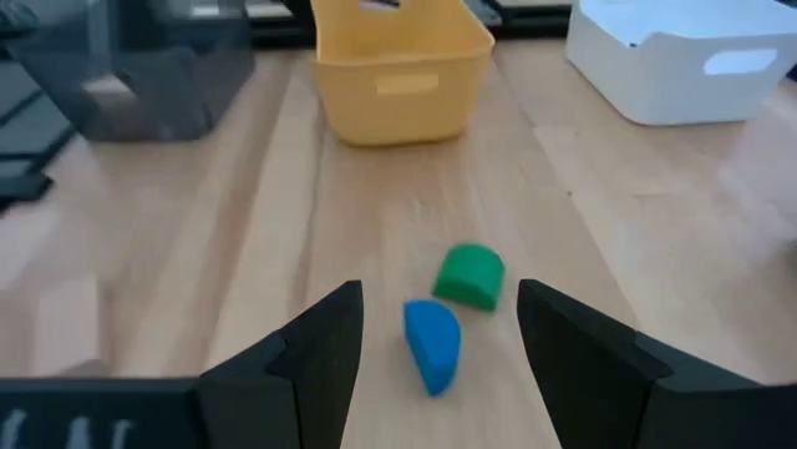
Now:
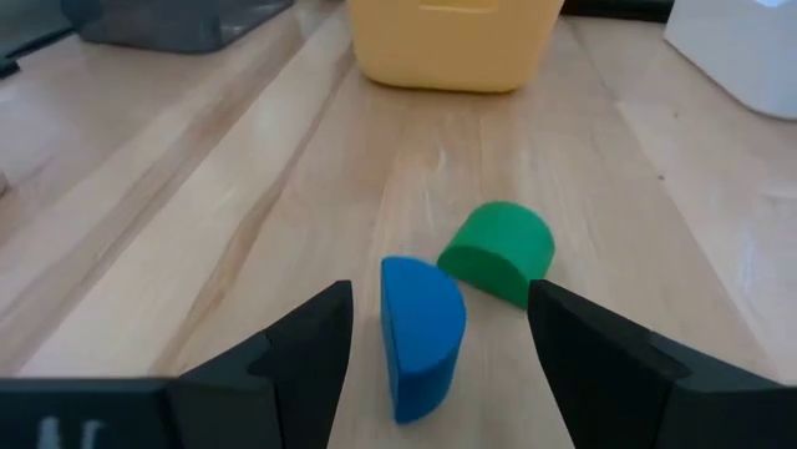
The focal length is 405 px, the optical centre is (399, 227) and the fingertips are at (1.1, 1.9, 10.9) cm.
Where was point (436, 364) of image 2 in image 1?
[450, 363]
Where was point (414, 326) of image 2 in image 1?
[432, 343]
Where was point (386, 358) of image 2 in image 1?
[417, 363]
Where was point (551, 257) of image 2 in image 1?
[504, 279]
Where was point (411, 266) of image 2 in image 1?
[423, 305]
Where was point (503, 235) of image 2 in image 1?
[473, 269]
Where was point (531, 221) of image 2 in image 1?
[489, 256]
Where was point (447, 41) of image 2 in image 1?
[403, 112]
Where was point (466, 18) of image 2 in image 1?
[415, 95]
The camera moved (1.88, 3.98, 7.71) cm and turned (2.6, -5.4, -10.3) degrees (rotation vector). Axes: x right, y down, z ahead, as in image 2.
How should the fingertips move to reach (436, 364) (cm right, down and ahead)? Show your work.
Match in image 1: (450, 363)
Lens distortion: small
Corrected for the turn = (450, 363) rotated by (-2.6, 5.4, 10.3) degrees = (463, 396)
Disparity in y = 396 - 364 = 32 px
Pixels from centre = 396 - 227 = 169 px
Depth = (focal length * move down - pixels from centre * move ahead) / disparity = (405 * 3.98 - 169 * 7.71) / 32 = (1611.9 - 1302.99) / 32 = 308.91 / 32 = 9.7 cm
Right of the camera = (x - centre x) * depth / focal length = (436 - 399) * 9.7 / 405 = 0.9 cm
Down from the camera = (y - centre y) * depth / focal length = (364 - 227) * 9.7 / 405 = 3.3 cm
Offset = (right, down, depth) - fingertips = (0.9, 3.3, 9.7) - (1.1, 1.9, 10.9) = (-0.2, 1.4, -1.2) cm
Is that point where the fingertips would close? yes
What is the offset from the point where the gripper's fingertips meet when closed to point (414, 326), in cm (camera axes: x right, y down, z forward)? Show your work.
Match in image 1: (432, 343)
Lens distortion: small
Corrected for the turn = (432, 343) rotated by (-2.6, 5.4, 10.3) degrees = (448, 372)
Disparity in y = 372 - 326 = 46 px
Pixels from centre = 372 - 227 = 145 px
Depth = (focal length * move down - pixels from centre * move ahead) / disparity = (405 * 3.98 - 145 * 7.71) / 46 = (1611.9 - 1117.95) / 46 = 493.95 / 46 = 10.7 cm
Right of the camera = (x - centre x) * depth / focal length = (414 - 399) * 10.7 / 405 = 0.4 cm
Down from the camera = (y - centre y) * depth / focal length = (326 - 227) * 10.7 / 405 = 2.6 cm
Offset = (right, down, depth) - fingertips = (0.4, 2.6, 10.7) - (1.1, 1.9, 10.9) = (-0.7, 0.7, -0.2) cm
Is that point where the fingertips would close? yes
